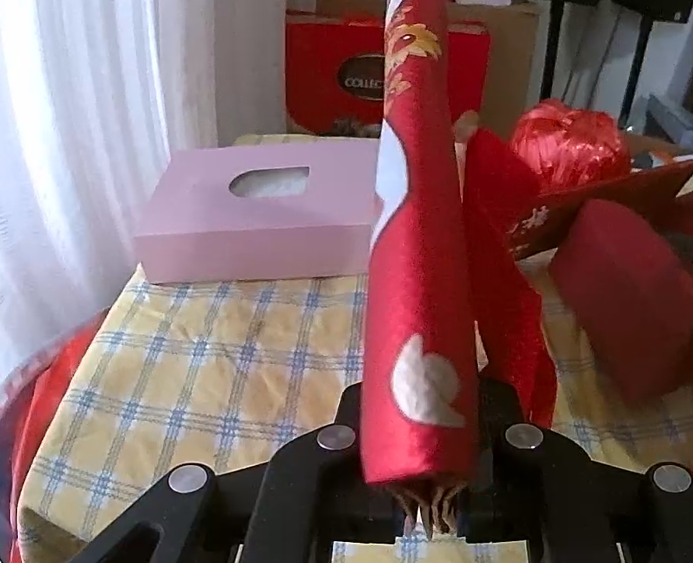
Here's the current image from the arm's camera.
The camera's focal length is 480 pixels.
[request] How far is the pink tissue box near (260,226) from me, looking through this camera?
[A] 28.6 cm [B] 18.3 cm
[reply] [A]
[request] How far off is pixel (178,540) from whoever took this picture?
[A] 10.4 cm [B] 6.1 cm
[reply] [B]
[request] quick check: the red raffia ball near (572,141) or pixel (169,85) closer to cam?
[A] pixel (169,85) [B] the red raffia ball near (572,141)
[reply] [B]
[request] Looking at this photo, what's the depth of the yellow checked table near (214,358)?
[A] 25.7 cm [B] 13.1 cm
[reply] [A]
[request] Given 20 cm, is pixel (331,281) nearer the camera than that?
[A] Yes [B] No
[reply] [B]
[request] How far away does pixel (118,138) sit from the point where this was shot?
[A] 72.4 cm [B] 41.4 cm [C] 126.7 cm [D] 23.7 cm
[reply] [B]
